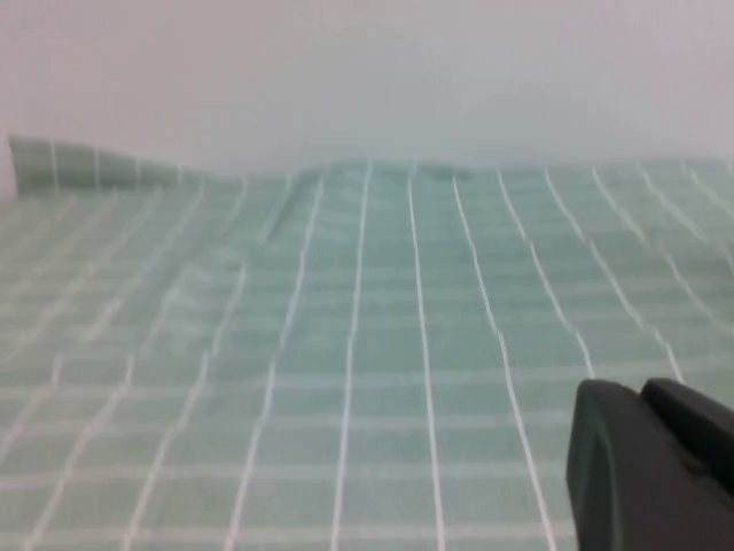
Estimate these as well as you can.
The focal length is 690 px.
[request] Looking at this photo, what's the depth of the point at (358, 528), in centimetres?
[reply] Its depth is about 32.6 centimetres.
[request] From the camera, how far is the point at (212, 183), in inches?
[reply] Its depth is about 31.8 inches.
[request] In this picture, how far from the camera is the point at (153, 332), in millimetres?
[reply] 511 millimetres.
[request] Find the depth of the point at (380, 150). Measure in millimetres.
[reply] 795 millimetres.
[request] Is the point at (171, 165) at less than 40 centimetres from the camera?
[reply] no
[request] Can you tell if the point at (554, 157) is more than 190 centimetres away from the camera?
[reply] no
